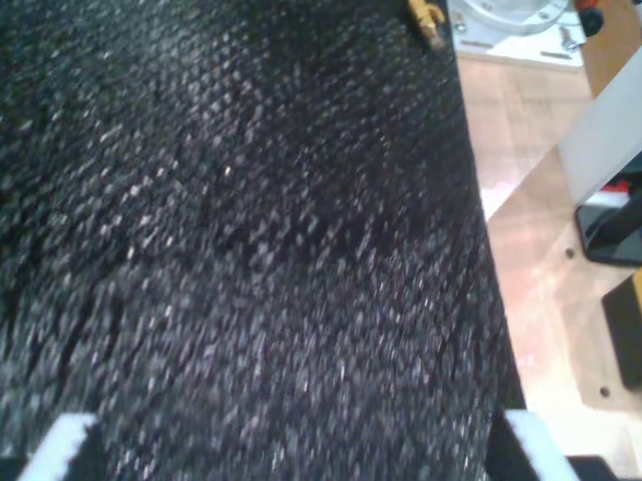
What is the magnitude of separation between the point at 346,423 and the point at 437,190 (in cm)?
15.4

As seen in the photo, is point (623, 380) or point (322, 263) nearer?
point (322, 263)

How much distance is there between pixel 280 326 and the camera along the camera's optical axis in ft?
0.98

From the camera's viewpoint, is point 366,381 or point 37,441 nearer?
point 37,441

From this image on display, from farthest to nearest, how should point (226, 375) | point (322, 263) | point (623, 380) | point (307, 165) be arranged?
point (623, 380) > point (307, 165) > point (322, 263) > point (226, 375)

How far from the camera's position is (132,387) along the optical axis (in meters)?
0.27

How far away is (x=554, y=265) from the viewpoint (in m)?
0.47

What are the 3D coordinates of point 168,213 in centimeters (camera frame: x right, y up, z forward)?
(-7.3, 1.3, 31.7)

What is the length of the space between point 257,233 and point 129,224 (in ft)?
0.20

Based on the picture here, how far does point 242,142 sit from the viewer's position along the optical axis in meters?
0.35

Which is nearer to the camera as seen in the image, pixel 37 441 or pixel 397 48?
pixel 37 441

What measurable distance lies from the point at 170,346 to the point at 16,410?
62 millimetres

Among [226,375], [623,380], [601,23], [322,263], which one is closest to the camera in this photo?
[226,375]

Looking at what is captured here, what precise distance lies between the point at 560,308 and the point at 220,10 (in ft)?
0.96

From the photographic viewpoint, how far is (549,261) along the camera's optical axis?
47.0 cm

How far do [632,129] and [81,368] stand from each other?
0.37 m

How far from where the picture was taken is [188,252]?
308 mm

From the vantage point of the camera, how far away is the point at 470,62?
55.0 centimetres

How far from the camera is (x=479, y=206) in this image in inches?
15.20

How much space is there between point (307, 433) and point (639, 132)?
0.31 metres

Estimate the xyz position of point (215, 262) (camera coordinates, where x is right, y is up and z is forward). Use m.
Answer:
(-0.049, -0.010, 0.309)

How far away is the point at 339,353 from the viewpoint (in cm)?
29.9

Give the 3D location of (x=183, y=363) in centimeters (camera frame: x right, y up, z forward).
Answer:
(-5.7, -5.1, 27.7)
